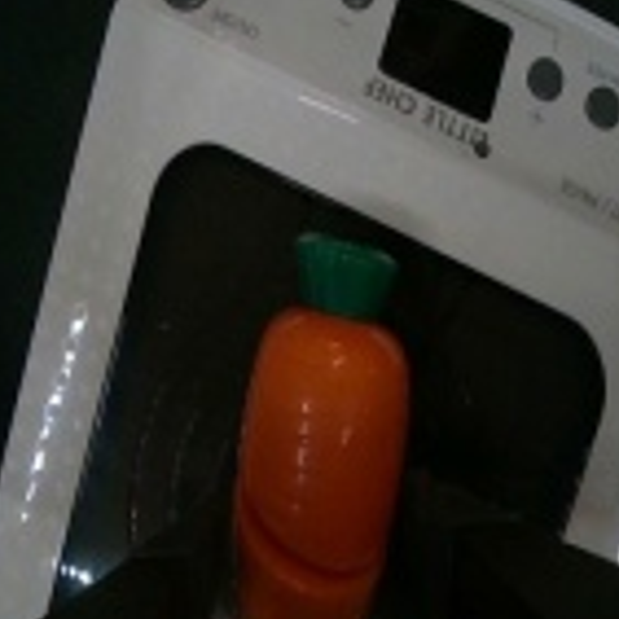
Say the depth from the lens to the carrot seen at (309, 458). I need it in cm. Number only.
14.5
